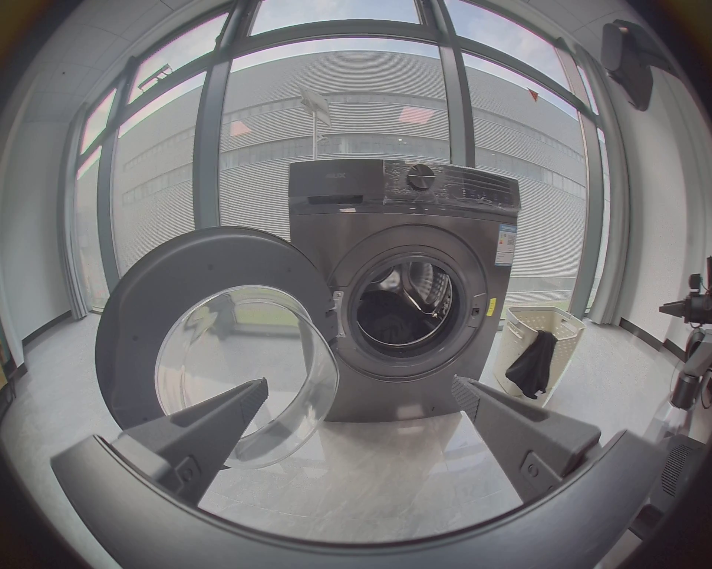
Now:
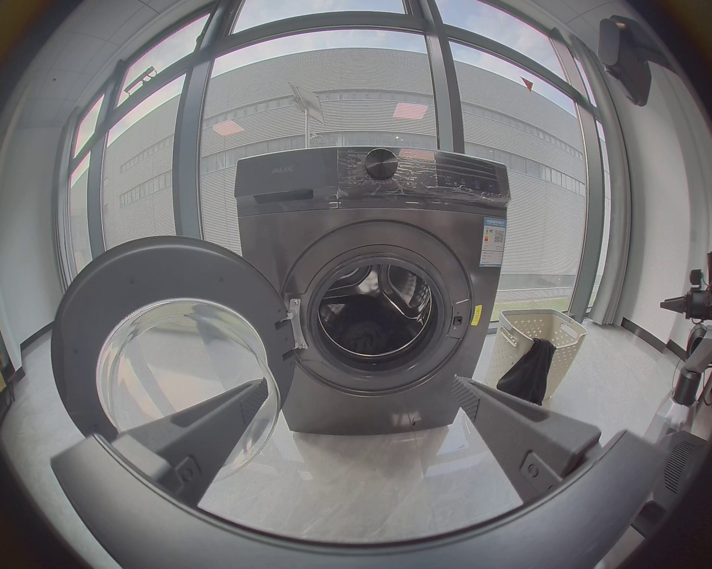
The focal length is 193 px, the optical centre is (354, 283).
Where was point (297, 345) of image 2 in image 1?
[339, 333]
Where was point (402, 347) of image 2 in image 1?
[425, 337]
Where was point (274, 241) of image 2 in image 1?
[323, 238]
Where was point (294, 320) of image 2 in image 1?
[338, 311]
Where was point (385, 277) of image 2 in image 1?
[406, 276]
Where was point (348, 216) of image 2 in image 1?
[391, 219]
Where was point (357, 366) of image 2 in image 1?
[387, 353]
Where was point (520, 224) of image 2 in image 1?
[524, 228]
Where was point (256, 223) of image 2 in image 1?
[307, 222]
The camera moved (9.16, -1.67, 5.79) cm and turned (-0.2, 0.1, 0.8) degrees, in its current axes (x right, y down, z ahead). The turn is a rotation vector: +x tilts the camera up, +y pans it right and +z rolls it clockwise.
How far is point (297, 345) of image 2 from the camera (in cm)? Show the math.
Same point in image 1: (339, 333)
Lens distortion: small
With the camera's turn undone = (339, 333) rotated by (0.2, -0.1, -0.8) degrees = (339, 332)
Parallax in x = 339 − 297 = 42 px
Pixels from centre = 339 − 354 = -15 px
Depth = (focal length × move right − pixels from centre × move ahead) ÷ parallax = (193 × 9.16 − (-15) × 5.79) ÷ 42 = (1767.88 − (-86.85)) ÷ 42 = 1854.73 ÷ 42 = 44.2 cm
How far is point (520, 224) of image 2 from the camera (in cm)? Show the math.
Same point in image 1: (524, 228)
Lens distortion: too large to triangulate
Depth ≈ 93.9 cm
